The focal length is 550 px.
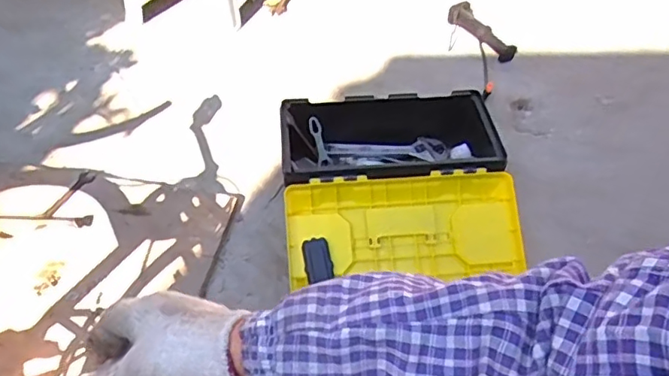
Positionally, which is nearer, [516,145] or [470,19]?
[516,145]

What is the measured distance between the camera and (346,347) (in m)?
0.35

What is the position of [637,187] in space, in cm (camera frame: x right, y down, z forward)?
(72.7, -0.1, 132.8)

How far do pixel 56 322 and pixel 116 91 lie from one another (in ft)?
2.17

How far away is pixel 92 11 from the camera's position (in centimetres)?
164.8

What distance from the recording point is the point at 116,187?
1.18m

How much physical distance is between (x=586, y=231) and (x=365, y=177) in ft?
1.80

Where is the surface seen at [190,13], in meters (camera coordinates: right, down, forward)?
(-0.411, -0.496, 1.580)

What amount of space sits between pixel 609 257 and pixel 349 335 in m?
1.06

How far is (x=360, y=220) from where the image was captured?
3.448 ft

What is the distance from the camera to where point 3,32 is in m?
1.60

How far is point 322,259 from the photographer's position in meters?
0.99

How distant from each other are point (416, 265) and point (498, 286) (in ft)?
2.31

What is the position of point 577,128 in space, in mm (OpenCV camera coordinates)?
(597, -147, 1361)

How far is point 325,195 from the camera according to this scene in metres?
1.05

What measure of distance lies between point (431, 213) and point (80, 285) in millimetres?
662

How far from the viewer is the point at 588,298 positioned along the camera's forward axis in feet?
1.04

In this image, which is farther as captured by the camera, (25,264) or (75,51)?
(75,51)

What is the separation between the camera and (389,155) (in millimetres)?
1243

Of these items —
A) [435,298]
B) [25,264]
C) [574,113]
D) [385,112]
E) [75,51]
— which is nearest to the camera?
[435,298]

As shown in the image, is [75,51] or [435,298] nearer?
[435,298]

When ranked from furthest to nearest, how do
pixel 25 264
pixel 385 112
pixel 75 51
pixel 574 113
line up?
pixel 75 51 > pixel 574 113 > pixel 385 112 > pixel 25 264

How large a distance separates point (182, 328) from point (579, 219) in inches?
42.16
